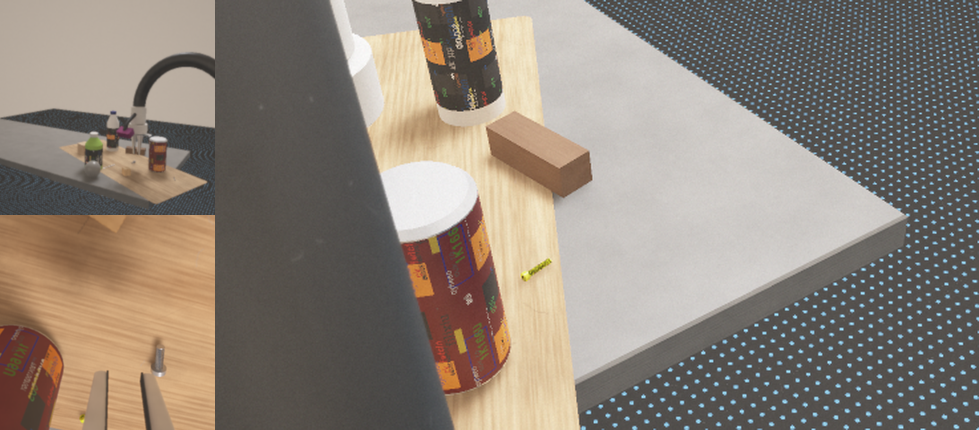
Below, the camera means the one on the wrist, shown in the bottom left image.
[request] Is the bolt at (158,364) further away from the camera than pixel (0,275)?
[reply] Yes
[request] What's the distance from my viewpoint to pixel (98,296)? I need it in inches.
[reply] 6 in
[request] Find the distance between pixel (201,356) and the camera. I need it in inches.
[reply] 7 in
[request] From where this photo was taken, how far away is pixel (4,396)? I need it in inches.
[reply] 5 in
